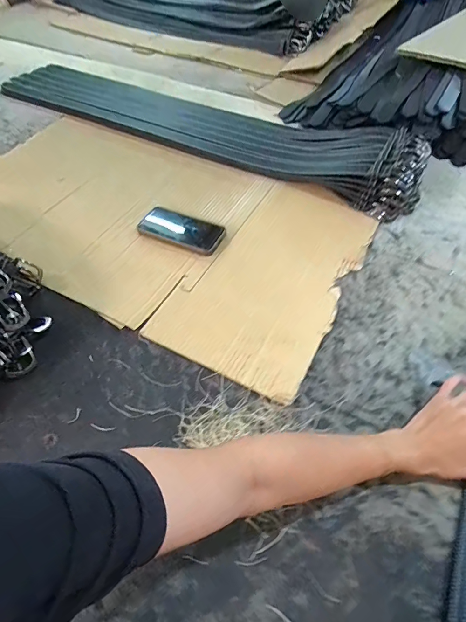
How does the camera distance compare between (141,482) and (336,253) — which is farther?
(336,253)

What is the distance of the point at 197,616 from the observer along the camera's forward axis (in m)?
0.38

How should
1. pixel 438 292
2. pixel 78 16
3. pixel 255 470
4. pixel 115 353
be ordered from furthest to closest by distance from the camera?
pixel 78 16
pixel 438 292
pixel 115 353
pixel 255 470

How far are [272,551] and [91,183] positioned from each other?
2.580 feet

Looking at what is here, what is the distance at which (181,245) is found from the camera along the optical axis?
69.4 centimetres

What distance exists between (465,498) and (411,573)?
4.30 inches

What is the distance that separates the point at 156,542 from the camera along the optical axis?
8.72 inches

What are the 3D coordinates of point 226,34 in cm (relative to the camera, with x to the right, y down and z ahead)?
(-2.4, -99.1, 131.1)

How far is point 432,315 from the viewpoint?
1.983 feet

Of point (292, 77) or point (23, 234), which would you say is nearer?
point (23, 234)

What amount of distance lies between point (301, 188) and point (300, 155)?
0.13 meters

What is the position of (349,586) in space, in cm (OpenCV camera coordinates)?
(12.5, 29.8, 39.4)

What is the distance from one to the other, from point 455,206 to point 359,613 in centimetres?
73.6

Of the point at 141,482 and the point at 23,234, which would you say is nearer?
the point at 141,482

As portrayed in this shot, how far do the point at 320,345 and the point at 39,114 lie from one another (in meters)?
0.93

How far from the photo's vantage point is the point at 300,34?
126.0 centimetres

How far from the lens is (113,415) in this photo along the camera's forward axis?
0.51m

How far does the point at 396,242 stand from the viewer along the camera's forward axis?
705 mm

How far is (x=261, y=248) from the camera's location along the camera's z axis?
2.268 feet

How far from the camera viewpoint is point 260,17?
1.29 metres

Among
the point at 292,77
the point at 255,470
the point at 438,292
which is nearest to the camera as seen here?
the point at 255,470

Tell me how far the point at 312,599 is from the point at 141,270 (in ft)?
1.74

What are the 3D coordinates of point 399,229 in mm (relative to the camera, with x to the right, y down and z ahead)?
(331, -162, 727)
